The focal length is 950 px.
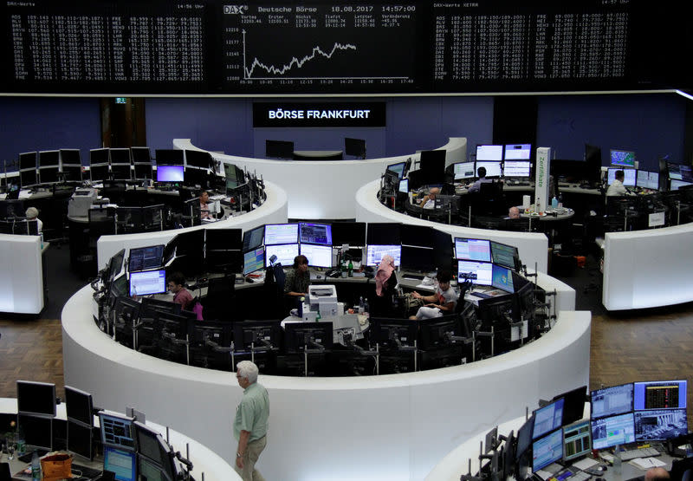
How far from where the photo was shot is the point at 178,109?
60.4ft

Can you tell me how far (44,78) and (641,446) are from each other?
1222 centimetres

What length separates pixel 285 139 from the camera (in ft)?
60.0

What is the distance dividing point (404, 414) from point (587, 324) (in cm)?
228

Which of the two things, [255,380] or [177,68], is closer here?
[255,380]

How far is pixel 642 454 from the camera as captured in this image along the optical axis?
680 cm

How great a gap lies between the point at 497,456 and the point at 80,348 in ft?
13.1

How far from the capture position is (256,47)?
52.1 ft

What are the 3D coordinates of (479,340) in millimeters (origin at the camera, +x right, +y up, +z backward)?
(1149, -861, -8203)

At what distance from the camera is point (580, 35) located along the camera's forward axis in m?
15.7

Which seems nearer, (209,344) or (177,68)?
(209,344)

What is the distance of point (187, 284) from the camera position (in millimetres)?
10516

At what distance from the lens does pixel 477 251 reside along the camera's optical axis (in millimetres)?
10602

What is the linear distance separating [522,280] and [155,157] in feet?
31.9

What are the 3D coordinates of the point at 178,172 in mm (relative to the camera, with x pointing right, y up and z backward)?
(-2755, 1111, -15609)

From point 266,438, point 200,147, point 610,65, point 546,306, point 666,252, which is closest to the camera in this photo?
point 266,438

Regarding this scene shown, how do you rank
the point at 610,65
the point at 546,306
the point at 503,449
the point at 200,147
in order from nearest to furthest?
the point at 503,449 → the point at 546,306 → the point at 610,65 → the point at 200,147

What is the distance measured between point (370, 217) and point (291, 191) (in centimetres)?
390

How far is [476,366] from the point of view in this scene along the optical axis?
305 inches

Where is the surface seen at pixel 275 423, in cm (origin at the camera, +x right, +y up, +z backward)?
(-55, -141, -734)

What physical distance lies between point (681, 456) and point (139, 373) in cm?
418

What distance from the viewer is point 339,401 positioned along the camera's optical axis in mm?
7285
